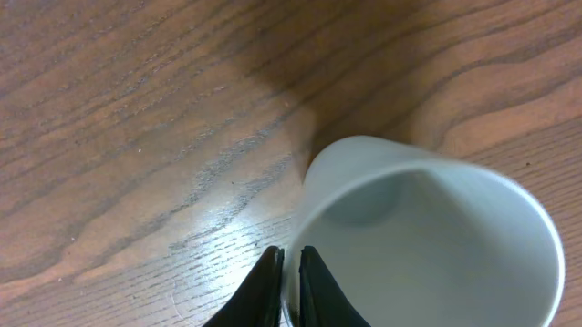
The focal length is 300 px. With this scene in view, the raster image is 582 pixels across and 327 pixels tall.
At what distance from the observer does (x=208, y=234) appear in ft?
0.55

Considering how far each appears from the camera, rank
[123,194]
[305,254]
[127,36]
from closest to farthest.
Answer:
[305,254] < [127,36] < [123,194]

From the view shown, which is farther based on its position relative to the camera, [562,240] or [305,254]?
[562,240]

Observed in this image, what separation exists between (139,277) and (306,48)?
162 mm

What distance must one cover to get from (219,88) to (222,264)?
3.96 inches

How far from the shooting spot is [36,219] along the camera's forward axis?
6.52 inches

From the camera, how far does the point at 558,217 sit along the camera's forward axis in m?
0.17

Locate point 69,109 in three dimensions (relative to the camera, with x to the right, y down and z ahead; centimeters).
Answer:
(-11.3, -2.7, 14.9)

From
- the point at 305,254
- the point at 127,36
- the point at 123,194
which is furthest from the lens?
the point at 123,194

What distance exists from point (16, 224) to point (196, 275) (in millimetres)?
106

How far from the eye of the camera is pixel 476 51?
0.464 ft

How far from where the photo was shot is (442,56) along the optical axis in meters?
0.14

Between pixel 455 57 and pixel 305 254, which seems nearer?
pixel 305 254

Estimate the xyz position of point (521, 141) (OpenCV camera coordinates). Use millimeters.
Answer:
(120, -11, 154)

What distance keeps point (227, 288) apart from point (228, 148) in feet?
0.28

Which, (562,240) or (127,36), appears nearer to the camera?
(127,36)

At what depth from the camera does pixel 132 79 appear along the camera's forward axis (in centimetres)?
14.5

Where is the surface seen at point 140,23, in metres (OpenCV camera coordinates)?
(-0.071, -0.066, 0.138)

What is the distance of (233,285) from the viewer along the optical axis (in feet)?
0.58

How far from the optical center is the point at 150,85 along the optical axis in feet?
0.48

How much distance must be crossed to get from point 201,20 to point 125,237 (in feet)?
0.41

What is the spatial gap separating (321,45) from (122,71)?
0.10 meters

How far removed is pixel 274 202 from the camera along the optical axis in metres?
0.16
